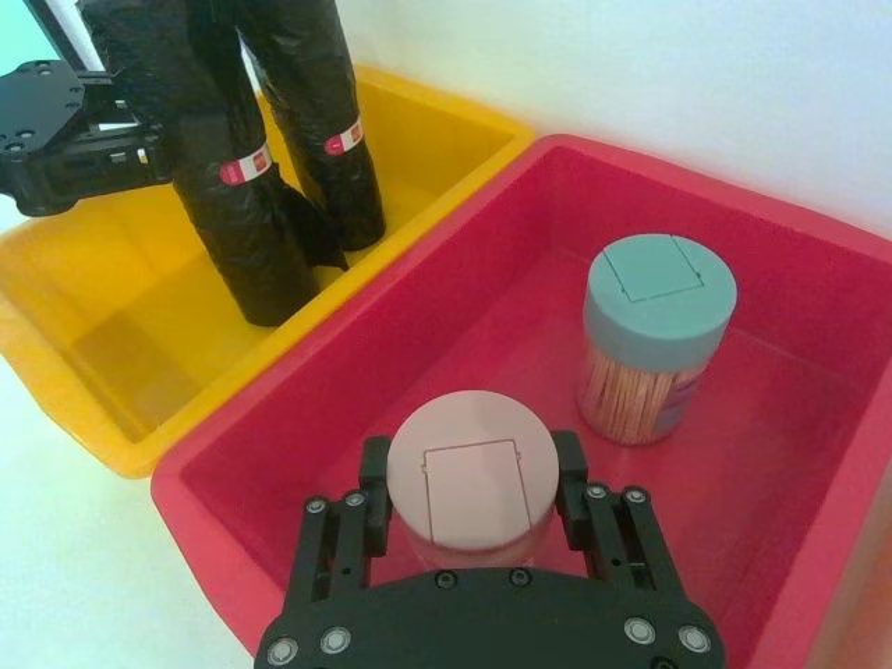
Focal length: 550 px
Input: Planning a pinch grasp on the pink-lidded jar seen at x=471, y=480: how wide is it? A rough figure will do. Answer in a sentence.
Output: The pink-lidded jar seen at x=471, y=480 is roughly 47 mm across.
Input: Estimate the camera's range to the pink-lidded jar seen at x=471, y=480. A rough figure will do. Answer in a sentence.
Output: Seen from the camera, the pink-lidded jar seen at x=471, y=480 lies at a depth of 148 mm.
